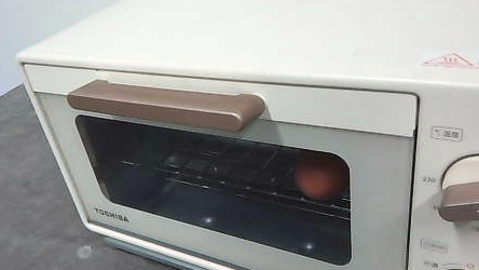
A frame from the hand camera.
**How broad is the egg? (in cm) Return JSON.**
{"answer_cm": 3.3}

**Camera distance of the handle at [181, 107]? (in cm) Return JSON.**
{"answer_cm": 27.4}

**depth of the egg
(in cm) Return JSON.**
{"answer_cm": 28.5}

